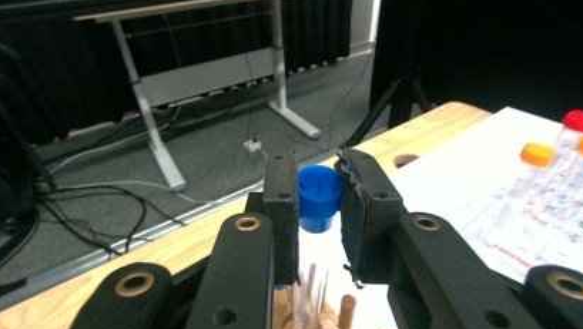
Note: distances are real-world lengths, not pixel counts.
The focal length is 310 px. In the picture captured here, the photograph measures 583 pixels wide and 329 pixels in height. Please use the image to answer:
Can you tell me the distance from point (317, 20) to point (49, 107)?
1768mm

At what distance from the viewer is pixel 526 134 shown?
1.600ft

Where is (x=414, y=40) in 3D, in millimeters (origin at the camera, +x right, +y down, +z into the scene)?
(522, -530, 1321)

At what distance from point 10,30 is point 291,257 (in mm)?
1963

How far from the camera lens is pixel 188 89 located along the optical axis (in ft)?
5.154

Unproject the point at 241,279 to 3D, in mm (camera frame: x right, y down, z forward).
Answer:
(-9, 20, 53)

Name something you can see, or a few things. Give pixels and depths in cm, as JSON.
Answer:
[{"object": "blue cap", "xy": [318, 198], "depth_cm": 8.8}]

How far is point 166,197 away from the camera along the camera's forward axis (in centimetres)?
133.4

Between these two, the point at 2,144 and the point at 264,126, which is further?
the point at 264,126

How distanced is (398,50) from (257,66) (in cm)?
73.8

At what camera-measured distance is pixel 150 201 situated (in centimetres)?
131.6

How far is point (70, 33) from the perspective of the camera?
1545 millimetres

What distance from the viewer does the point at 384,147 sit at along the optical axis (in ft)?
1.659

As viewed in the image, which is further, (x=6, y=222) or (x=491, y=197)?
(x=6, y=222)

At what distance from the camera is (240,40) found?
6.405ft

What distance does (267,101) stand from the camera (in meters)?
2.000

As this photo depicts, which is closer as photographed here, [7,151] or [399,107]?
[7,151]

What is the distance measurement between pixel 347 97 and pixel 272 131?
2.044ft
